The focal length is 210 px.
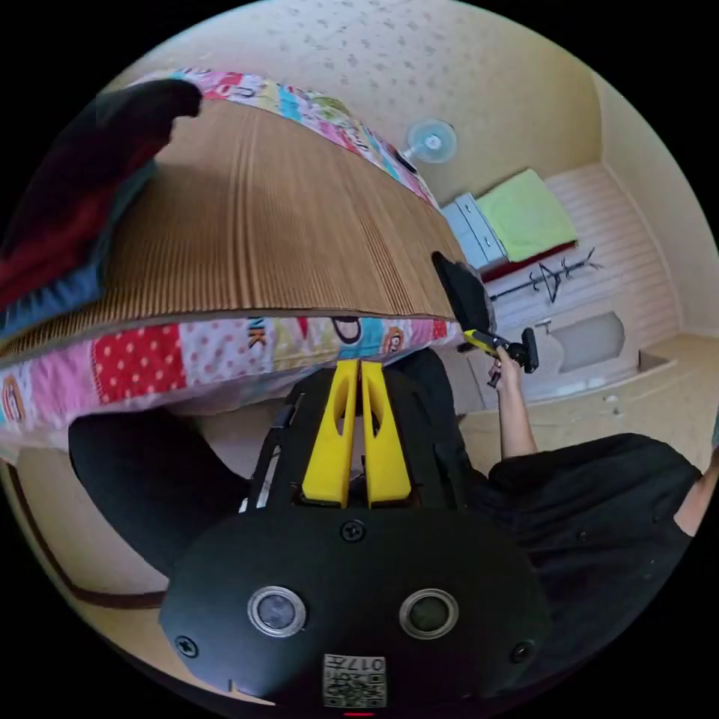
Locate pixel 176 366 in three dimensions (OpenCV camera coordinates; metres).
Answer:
(-0.212, 0.000, 0.182)

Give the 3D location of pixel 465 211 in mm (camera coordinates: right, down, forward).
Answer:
(1054, -1615, 1687)

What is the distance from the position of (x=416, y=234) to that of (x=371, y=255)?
0.406 m

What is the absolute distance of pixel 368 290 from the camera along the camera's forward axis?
1.345 ft

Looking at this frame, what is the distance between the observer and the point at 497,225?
1.618 meters

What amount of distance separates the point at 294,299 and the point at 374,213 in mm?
450

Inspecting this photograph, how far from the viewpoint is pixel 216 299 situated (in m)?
0.212

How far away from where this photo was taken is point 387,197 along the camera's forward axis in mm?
641

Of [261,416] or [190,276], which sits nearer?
[190,276]

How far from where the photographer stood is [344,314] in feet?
1.154

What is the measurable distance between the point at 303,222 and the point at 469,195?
2315 mm

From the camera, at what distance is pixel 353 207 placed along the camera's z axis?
0.464 m

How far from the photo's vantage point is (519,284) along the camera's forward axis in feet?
5.876

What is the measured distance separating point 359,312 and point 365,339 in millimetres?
52

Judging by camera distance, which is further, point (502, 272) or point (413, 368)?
point (502, 272)

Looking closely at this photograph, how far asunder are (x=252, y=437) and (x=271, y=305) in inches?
28.26

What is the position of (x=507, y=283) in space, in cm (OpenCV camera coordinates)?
(157.0, -91.3, 189.0)

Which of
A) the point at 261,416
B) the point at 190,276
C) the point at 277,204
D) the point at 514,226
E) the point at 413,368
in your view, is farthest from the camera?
the point at 514,226

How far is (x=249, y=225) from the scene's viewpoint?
256 mm

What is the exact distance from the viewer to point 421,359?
1.879 ft

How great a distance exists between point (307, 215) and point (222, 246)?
0.197m

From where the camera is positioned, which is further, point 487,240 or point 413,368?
point 487,240

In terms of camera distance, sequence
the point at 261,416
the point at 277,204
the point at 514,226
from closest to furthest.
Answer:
the point at 277,204, the point at 261,416, the point at 514,226
